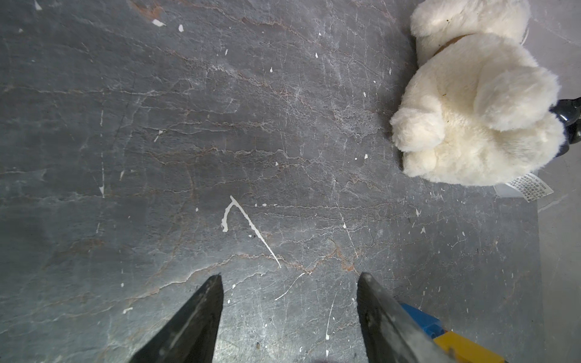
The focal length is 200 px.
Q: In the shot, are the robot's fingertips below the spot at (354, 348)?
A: no
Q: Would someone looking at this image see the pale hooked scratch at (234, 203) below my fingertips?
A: no
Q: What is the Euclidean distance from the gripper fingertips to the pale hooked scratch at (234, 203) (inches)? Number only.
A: 3.2
